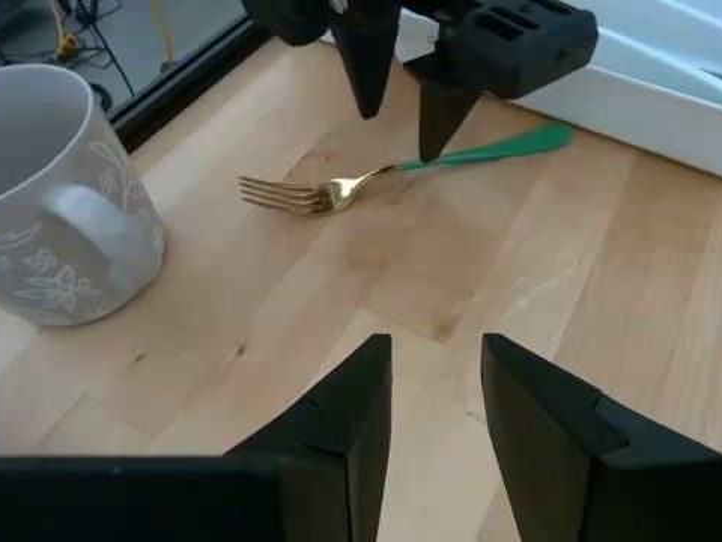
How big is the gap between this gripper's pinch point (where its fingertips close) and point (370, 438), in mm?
39

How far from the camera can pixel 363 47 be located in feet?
0.90

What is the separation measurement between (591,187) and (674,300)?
81 mm

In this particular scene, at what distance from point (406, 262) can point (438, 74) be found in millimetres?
95

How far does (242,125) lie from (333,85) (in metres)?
0.07

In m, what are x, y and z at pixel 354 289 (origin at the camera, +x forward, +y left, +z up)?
(0.254, 0.003, -0.010)

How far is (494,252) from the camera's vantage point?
25.5 centimetres

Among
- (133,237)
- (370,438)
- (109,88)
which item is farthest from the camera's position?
(109,88)

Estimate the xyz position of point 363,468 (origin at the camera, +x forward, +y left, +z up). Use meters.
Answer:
(0.068, 0.000, -0.028)

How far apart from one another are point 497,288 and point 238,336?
0.13 meters

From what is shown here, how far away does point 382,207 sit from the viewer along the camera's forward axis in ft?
0.94

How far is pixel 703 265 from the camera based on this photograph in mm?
233

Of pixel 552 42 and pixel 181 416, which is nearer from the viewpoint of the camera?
pixel 552 42

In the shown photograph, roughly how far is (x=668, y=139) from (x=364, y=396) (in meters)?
0.28

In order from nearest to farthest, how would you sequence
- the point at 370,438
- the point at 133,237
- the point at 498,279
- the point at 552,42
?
the point at 370,438, the point at 552,42, the point at 133,237, the point at 498,279

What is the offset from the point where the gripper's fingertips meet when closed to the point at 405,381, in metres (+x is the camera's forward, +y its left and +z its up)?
(0.112, -0.002, -0.030)

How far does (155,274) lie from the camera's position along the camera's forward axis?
0.892 ft

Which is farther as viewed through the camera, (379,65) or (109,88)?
(109,88)

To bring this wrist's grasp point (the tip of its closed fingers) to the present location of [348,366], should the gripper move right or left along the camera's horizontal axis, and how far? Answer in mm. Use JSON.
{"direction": "left", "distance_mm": 20}

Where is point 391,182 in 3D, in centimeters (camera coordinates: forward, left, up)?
(29.6, -1.9, 5.3)

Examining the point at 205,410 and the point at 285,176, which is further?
the point at 285,176

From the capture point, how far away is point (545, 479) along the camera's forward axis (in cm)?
7.0

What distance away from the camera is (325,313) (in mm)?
247

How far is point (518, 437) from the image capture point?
81 millimetres

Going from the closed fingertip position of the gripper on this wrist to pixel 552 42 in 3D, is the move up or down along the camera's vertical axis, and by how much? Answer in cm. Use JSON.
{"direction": "up", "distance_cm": 10.6}

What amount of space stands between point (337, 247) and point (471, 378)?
103 millimetres

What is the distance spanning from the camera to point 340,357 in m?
0.23
